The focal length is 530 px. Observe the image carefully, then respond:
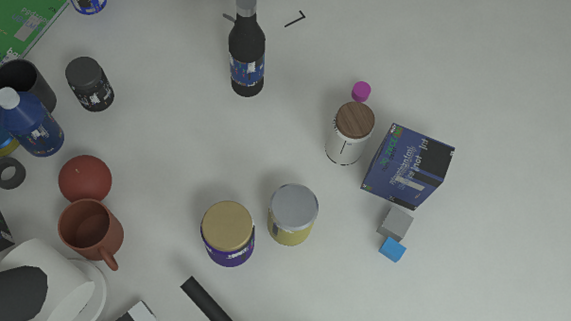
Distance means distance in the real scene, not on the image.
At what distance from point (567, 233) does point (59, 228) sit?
0.826 m

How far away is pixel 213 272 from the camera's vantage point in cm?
84.8

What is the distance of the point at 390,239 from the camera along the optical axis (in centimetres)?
86.0

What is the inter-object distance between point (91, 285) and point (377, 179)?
1.510 feet

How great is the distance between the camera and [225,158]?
924 millimetres

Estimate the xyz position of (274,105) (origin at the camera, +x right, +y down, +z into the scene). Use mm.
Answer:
(-20, -100, 968)

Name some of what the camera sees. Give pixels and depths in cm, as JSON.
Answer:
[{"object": "jar", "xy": [349, 133], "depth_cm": 81.7}]

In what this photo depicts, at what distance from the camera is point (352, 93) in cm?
97.7

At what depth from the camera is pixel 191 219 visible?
87.9cm

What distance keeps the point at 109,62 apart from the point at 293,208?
46.9 centimetres

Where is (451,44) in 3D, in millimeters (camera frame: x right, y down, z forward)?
(319, -222, 1040)

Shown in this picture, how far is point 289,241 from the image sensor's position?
836mm

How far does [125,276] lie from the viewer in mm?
837

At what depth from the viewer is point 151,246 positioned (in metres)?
0.857

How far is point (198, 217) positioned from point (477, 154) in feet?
1.653
